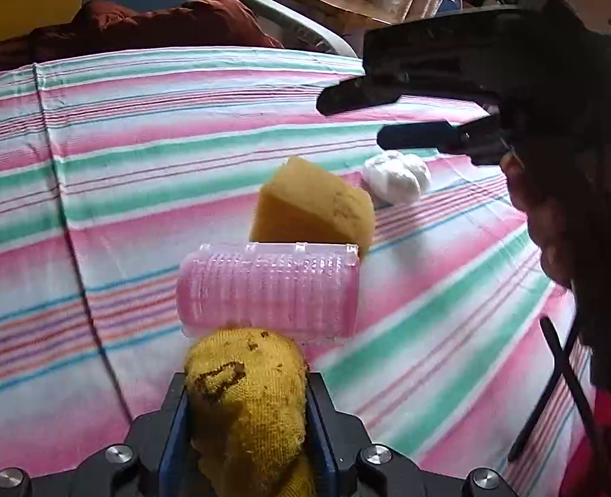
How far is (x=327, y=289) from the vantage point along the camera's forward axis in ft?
0.391

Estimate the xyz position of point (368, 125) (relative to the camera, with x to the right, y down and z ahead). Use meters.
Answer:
(0.068, -0.128, 0.371)

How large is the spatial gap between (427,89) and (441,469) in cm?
17.9

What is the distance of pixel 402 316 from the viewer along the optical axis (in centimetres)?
20.7

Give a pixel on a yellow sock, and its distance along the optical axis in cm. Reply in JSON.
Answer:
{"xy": [257, 444], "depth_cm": 8.1}

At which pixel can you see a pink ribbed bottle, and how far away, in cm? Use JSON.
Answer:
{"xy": [269, 290], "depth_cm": 12.1}

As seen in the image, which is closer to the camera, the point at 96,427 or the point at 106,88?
the point at 96,427

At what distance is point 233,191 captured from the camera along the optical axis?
0.744ft

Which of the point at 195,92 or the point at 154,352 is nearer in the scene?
the point at 154,352

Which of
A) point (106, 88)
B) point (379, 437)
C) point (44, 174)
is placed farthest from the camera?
point (106, 88)

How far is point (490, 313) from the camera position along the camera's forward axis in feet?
0.787

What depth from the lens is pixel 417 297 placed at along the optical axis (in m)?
0.223

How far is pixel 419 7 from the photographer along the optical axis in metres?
1.321

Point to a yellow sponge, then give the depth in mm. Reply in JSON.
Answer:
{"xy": [311, 208], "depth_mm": 181}

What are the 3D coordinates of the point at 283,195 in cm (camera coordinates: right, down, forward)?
(-1.0, -2.6, 18.1)

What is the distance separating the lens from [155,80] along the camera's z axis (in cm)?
29.7

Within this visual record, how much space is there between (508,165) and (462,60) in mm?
57

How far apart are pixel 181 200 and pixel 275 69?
26.9 centimetres

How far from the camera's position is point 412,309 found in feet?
0.702

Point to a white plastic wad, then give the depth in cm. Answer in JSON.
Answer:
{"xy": [398, 175], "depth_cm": 25.4}

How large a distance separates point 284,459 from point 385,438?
90 mm
